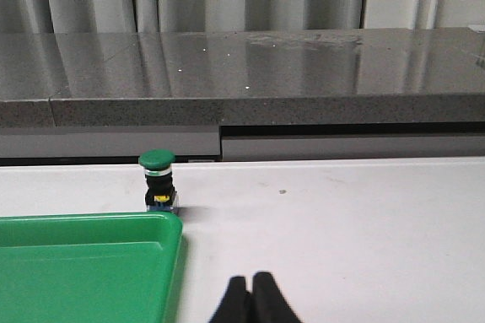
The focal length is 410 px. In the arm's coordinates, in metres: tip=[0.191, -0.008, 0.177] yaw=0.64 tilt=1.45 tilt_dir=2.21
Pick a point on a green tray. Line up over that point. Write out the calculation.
Green tray: at (66, 295)
Spot straight below the gripper: below the image
Error right in the image ≈ -0.166 m
Error up in the image ≈ 0.191 m
Image right, in the arm's axes = (cos(yaw), sin(yaw)) = (cos(0.64), sin(0.64)) = (0.802, 0.597)
Image up, in the arm's axes = (-sin(yaw), cos(yaw)) = (-0.597, 0.802)
Move = error right · image right + error up · image up = -0.166 · (0.802, 0.597) + 0.191 · (-0.597, 0.802) = (-0.247, 0.054) m
Goal = tip + move = (0.191, -0.008) + (-0.247, 0.054) = (-0.056, 0.046) m
Length of the move = √((-0.247)² + 0.054²) = 0.253 m
Lined up before the move (within 0.02 m)? 0.253 ≥ 0.02, so no
